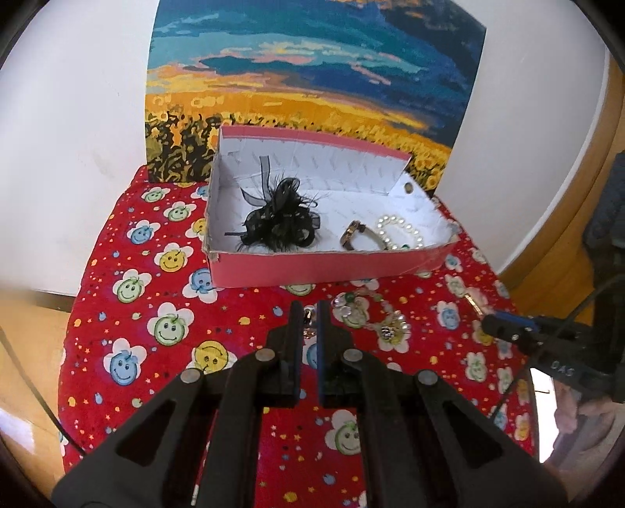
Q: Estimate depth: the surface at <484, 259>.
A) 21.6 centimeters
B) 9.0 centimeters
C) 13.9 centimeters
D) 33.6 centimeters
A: D) 33.6 centimeters
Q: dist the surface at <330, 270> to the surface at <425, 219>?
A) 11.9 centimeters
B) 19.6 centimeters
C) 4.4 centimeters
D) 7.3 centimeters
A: B) 19.6 centimeters
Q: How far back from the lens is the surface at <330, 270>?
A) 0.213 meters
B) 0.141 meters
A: A) 0.213 meters
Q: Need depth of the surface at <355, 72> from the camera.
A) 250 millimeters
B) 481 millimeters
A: A) 250 millimeters
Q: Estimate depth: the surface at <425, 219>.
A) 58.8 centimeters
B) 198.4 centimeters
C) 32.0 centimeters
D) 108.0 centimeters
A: C) 32.0 centimeters
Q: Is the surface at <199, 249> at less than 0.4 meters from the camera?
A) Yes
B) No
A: A) Yes
